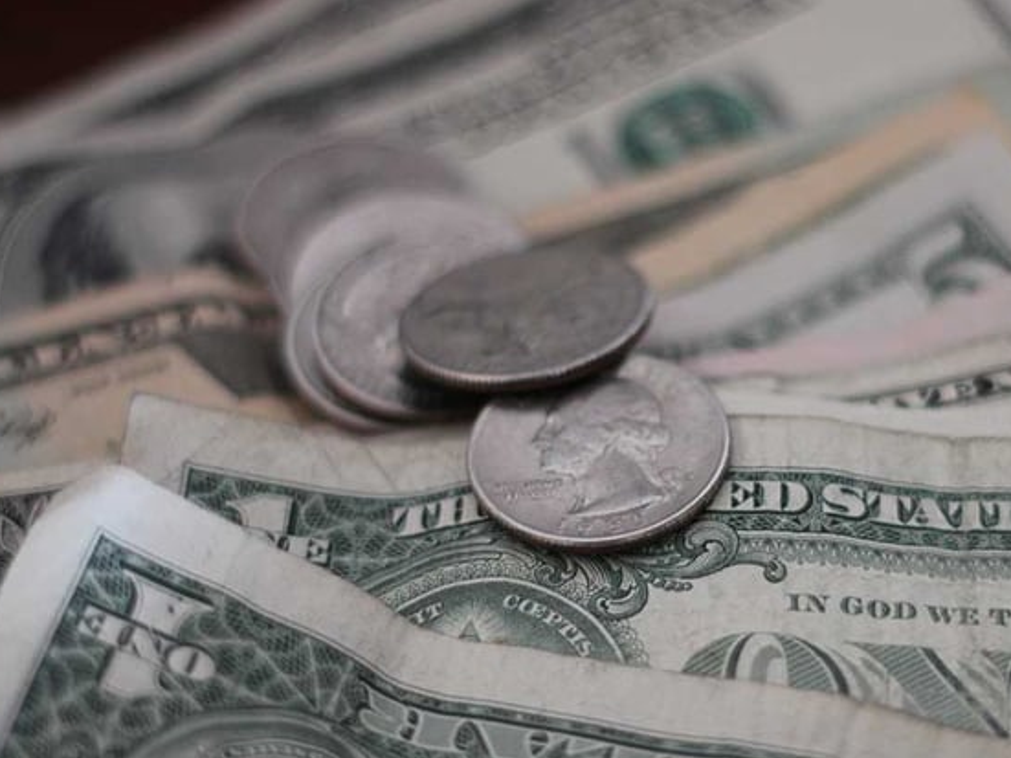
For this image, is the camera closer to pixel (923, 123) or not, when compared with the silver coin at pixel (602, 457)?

No

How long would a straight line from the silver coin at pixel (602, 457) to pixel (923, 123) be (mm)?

Around 64 millimeters

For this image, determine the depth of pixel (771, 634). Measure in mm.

Around 230 millimeters

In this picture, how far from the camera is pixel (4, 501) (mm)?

Around 235 millimeters

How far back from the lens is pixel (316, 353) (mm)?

Around 248 millimeters

